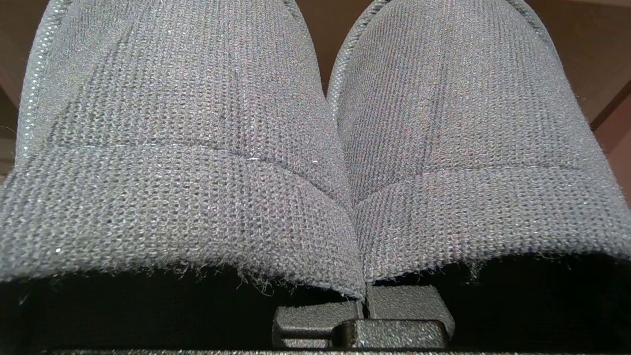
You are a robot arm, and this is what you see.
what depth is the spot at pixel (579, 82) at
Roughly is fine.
It's roughly 63 cm from the lens.
